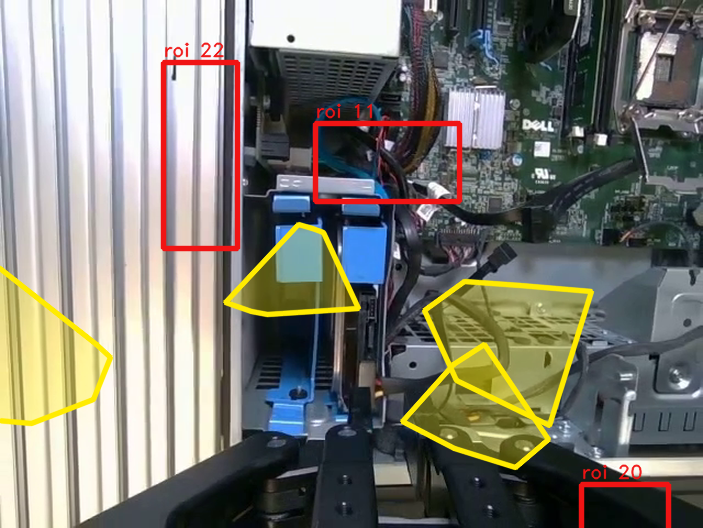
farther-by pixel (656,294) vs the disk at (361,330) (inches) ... 2.8
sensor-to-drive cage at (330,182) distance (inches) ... 7.7
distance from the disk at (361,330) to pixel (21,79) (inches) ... 12.4
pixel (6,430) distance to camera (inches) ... 13.4
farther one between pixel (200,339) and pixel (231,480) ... pixel (200,339)
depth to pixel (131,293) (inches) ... 13.4
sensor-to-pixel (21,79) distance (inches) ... 12.3
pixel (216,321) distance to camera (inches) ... 13.8
